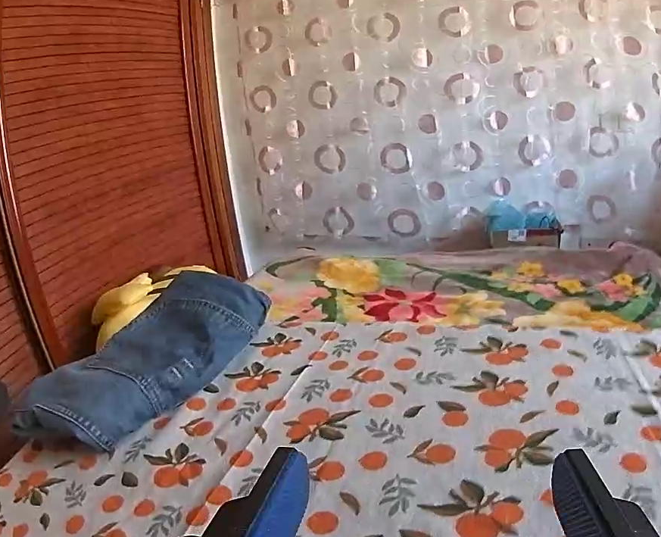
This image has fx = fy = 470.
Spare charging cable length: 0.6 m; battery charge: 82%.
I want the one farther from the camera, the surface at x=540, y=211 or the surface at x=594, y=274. The surface at x=540, y=211, it's more distant.
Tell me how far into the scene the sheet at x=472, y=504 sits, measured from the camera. It's 301 mm away.
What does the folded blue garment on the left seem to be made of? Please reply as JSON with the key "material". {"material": "denim"}
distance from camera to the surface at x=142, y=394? Depth: 461 mm.
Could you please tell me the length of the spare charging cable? 0.6 m
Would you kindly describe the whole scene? A bed with printed covers fills most of the view, with a folded garment and something yellow lying on its left side. Reddish-brown slatted panels stand on the left, and a pale sheer curtain hangs at the back. Two gripper fingers reach in from the bottom edge.
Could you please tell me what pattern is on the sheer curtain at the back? Rings and filled circles
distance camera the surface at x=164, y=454 About 425 mm.
